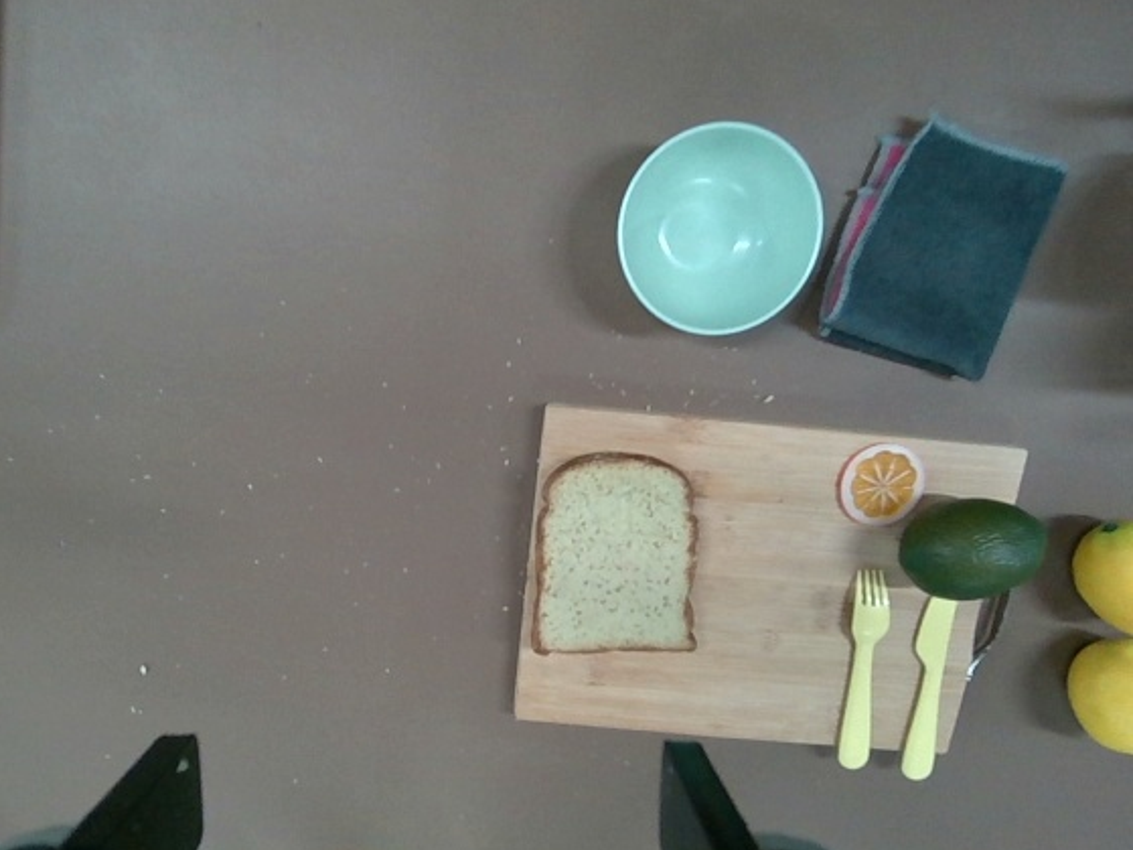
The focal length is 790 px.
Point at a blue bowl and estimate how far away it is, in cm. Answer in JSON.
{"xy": [720, 211], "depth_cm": 49.3}
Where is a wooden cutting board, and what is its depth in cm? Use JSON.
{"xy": [779, 556], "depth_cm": 55.0}
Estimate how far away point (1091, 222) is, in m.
0.50
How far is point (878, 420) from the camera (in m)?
0.54
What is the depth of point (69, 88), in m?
0.50
